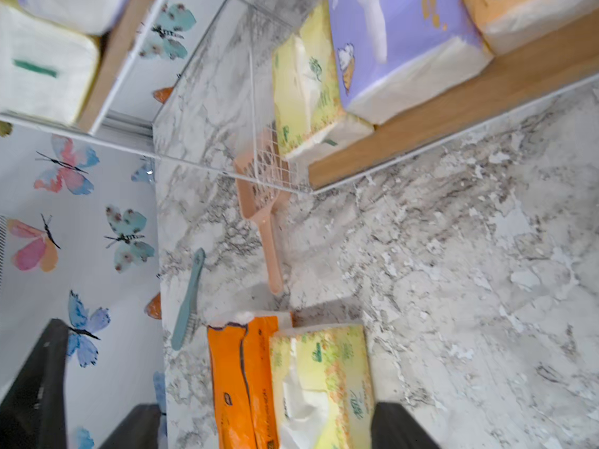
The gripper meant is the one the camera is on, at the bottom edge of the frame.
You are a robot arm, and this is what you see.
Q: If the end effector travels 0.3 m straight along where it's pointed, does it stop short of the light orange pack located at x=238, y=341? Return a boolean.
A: false
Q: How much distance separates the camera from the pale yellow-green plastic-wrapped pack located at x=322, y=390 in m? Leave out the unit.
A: 0.301
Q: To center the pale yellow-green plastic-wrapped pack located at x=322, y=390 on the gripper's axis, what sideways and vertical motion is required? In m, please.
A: 0.055 to the right and 0.163 down
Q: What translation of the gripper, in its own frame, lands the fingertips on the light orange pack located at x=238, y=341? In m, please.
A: 0.022 to the left, 0.184 down and 0.226 forward
